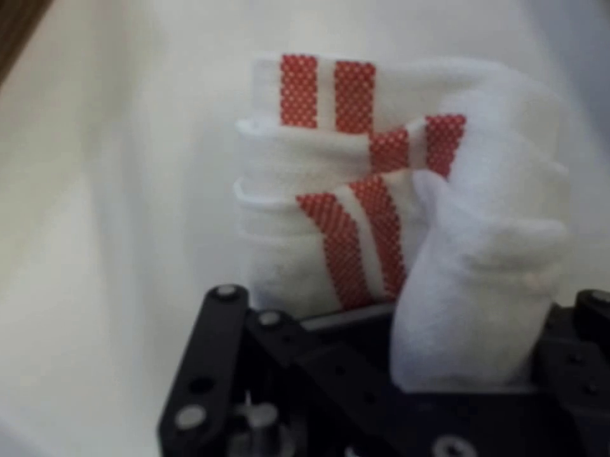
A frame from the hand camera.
What depth would a depth sensor at the camera report for point (541, 158)? Round it.

0.11 m

Which is at less depth: point (539, 120) or point (220, 205)?

Point (539, 120)

Which sits closer to the camera, point (45, 147) or point (350, 101), in this frame?

Point (350, 101)

What's the length of the vector from point (539, 120) to point (300, 329)? Round it.

0.08 m

Distance of point (300, 329) from the lens? Round it.

0.11 m

Find the distance between point (338, 87) and the camera. Round it.

0.12 m

In three-dimensional space, how far apart are point (350, 101) and point (541, 158)? Round it.

0.05 m

